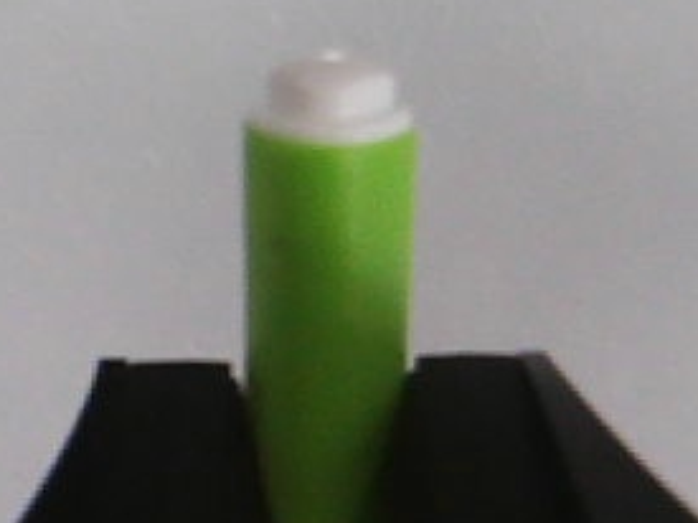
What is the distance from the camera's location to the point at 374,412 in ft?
0.364

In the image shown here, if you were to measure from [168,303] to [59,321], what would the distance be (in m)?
0.021

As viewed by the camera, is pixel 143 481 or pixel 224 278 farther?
pixel 224 278

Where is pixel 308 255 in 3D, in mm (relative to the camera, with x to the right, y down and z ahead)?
(-3, -1, 105)

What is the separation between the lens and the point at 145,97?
0.767 ft

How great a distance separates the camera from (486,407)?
0.358 ft

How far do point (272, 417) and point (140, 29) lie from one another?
0.140 meters

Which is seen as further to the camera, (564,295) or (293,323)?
(564,295)

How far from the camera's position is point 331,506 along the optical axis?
11.3 cm

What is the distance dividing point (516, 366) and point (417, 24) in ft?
0.409

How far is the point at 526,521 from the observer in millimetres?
96

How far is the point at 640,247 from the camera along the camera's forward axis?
0.724 feet

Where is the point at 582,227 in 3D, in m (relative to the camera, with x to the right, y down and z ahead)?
(0.041, -0.006, 0.222)

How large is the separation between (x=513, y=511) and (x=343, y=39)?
0.145 metres

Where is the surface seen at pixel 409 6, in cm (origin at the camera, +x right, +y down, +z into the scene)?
(1.1, -4.7, 22.7)

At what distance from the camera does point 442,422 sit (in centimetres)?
10.7

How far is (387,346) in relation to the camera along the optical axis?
11.0 centimetres

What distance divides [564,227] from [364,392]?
0.120 m

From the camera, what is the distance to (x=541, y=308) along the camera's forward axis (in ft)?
0.731

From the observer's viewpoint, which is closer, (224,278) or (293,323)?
(293,323)

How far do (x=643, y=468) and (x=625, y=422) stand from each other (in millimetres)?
125
